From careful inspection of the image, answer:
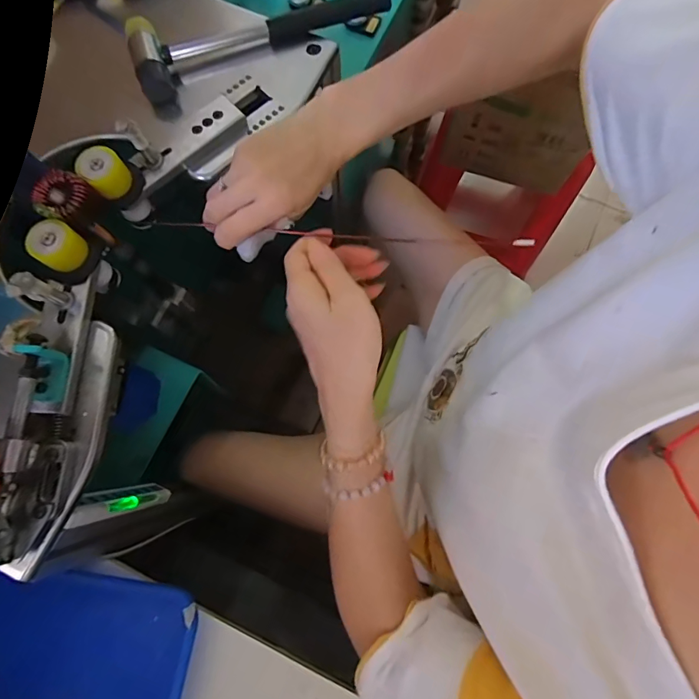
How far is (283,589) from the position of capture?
2.768 ft

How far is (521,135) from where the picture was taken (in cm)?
65.0

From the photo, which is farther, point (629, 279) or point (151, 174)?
point (151, 174)

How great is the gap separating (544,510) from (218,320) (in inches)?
34.42

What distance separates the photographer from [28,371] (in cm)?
30.8

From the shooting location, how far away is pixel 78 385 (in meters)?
0.34

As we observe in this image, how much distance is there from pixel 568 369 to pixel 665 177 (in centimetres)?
13.1

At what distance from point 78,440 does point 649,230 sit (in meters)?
0.44

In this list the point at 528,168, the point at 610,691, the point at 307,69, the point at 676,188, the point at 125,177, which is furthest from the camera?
the point at 528,168

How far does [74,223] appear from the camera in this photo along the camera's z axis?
0.34 meters

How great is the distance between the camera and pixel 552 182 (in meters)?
0.70

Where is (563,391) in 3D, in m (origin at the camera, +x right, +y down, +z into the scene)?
(0.151, 0.029, 0.295)

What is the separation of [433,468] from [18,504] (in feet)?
1.10

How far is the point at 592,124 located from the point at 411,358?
0.41 m

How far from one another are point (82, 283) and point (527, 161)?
0.67 m

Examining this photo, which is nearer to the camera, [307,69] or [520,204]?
[307,69]

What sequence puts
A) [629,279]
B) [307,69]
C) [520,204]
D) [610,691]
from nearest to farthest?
1. [610,691]
2. [629,279]
3. [307,69]
4. [520,204]

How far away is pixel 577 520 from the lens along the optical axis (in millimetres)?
235

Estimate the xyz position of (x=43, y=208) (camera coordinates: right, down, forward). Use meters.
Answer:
(-0.241, -0.111, 0.329)

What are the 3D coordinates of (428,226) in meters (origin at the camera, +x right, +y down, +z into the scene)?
(0.129, -0.202, 0.684)

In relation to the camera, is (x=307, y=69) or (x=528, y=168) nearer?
(x=307, y=69)

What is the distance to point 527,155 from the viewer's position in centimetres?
67.7

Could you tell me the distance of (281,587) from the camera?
847 mm
